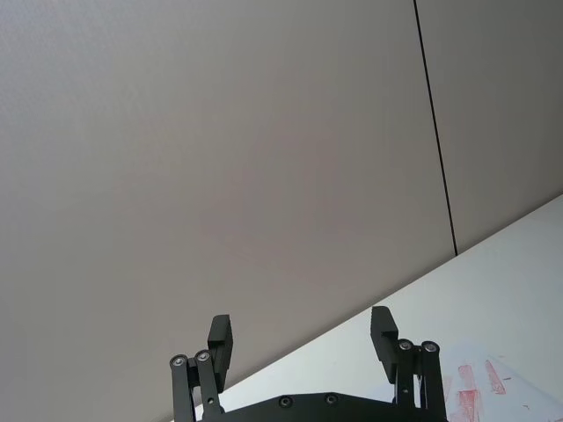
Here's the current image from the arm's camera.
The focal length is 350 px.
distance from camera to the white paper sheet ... 0.326m
